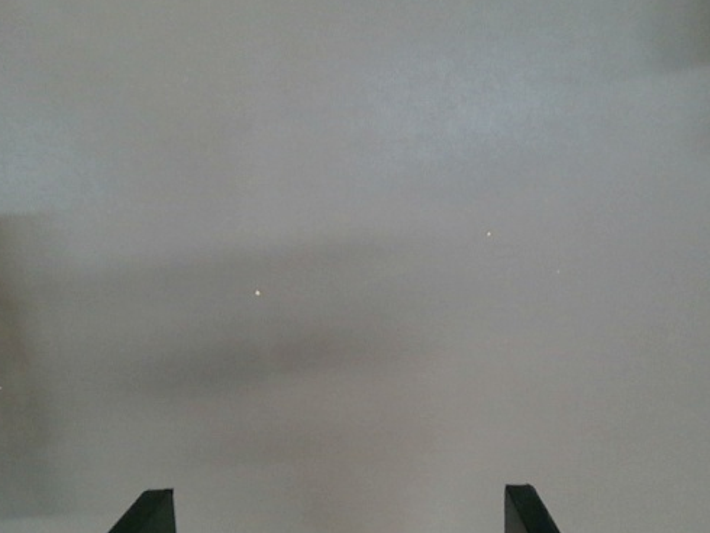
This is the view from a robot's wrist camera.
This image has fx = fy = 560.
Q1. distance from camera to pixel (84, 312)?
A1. roughly 610 mm

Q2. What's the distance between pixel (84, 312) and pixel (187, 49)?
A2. roughly 294 mm

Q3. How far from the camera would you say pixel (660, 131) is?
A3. roughly 537 mm

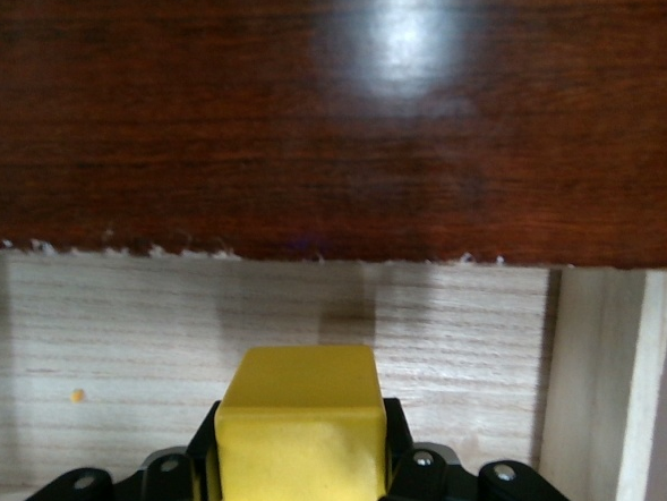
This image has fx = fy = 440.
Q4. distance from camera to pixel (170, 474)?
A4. roughly 108 mm

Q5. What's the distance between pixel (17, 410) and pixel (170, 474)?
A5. roughly 138 mm

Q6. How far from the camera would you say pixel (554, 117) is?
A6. roughly 96 mm

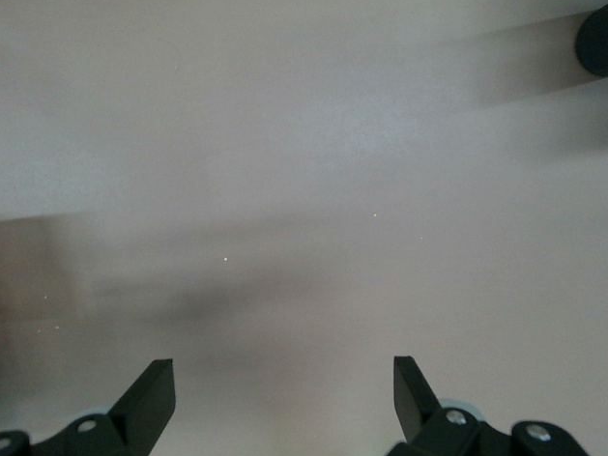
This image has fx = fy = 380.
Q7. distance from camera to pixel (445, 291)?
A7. roughly 597 mm

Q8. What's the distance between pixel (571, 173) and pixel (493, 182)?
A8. roughly 118 mm

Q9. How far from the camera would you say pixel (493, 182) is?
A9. roughly 566 mm

